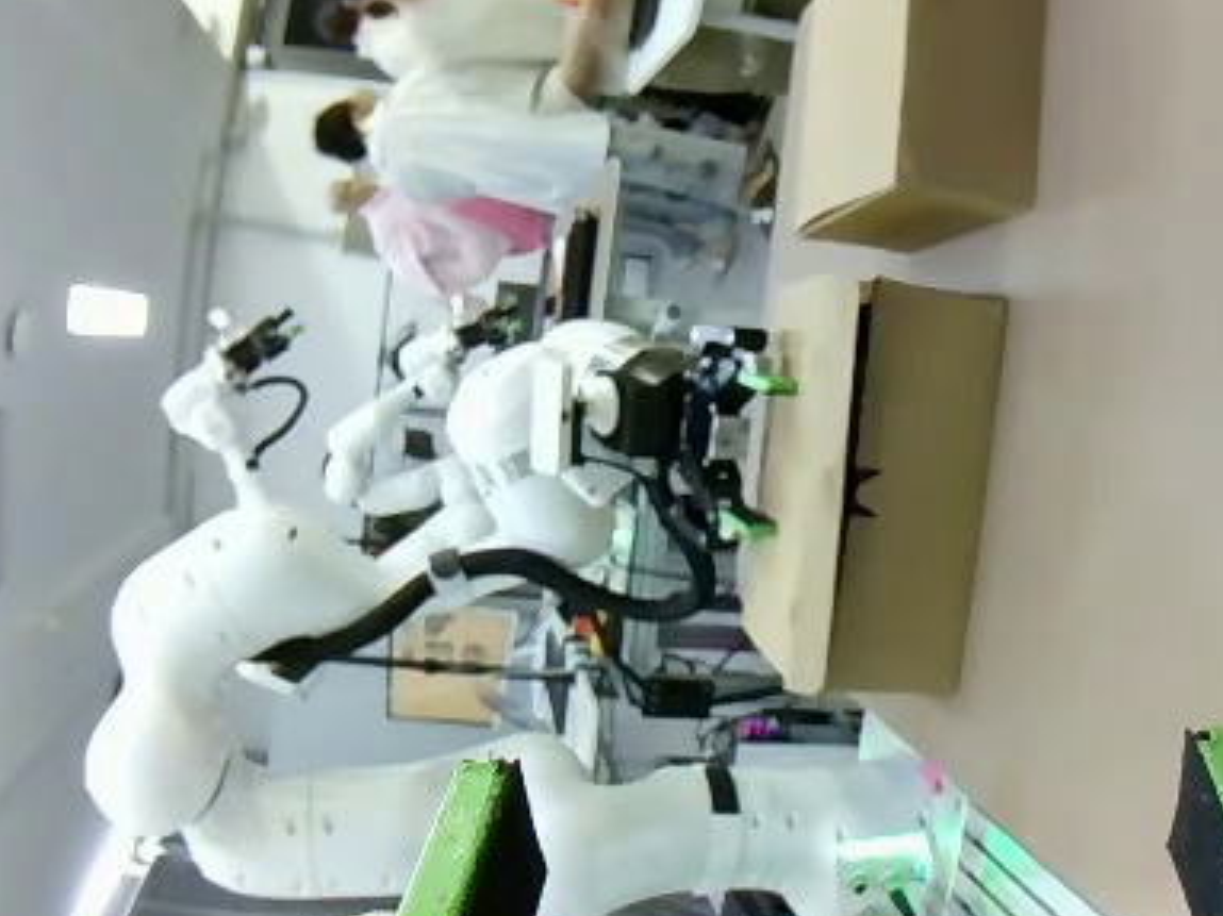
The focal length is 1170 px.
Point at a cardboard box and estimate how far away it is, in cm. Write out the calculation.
Position in the image: (857, 595)
Edges: (845, 686), (892, 280)
Size in the image = √((892 - 845)² + (686 - 280)²) = 409 px
Real size ≈ 23.4 cm
Depth = focal length · real size / size in the image = 1170 · 23.4 / 409 = 66.9 cm
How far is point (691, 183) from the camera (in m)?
4.252
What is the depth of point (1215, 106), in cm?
48.8
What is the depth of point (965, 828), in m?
0.930
